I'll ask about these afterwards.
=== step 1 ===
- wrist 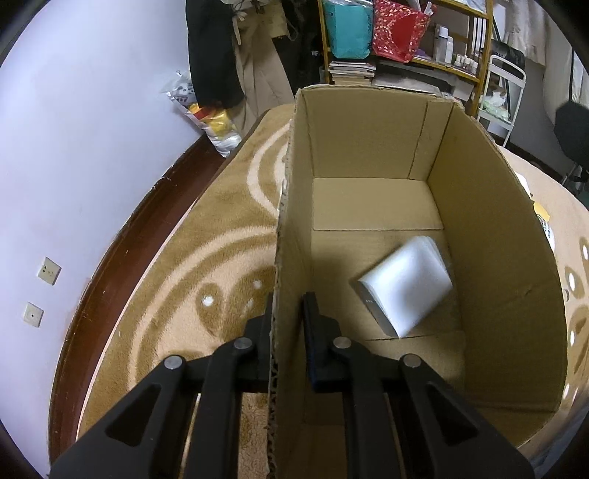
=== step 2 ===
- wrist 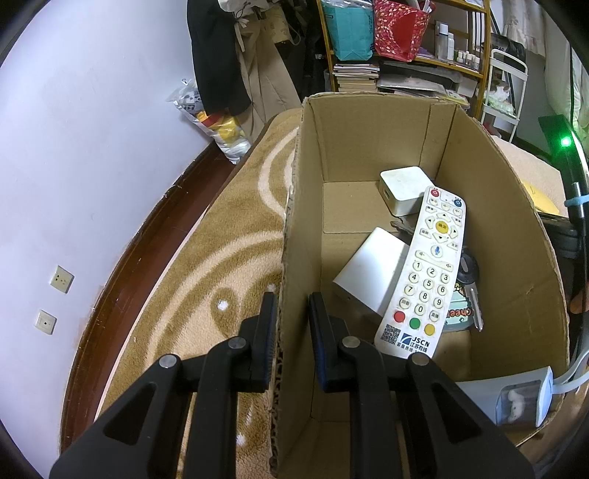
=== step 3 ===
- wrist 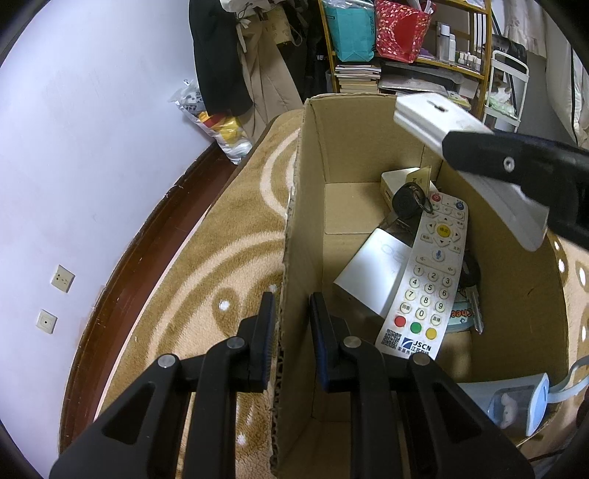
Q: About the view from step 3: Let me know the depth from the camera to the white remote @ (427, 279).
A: ~13.3 cm
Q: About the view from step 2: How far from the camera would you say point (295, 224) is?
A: ~10.5 cm
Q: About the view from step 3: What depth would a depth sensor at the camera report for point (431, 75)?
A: ~64.0 cm
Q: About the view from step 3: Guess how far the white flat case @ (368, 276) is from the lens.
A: ~16.1 cm
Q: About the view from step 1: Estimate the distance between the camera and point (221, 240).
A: ~24.3 cm
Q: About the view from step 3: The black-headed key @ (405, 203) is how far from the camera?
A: ~17.4 cm
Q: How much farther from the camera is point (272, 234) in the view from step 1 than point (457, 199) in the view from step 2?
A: 7.9 cm
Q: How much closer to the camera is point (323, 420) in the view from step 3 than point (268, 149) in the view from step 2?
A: 22.9 cm
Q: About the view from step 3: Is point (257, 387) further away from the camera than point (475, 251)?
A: no
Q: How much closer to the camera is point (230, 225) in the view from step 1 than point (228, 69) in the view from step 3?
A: 39.3 cm
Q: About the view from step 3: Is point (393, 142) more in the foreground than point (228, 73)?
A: yes
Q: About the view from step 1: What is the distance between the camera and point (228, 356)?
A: ~6.7 cm
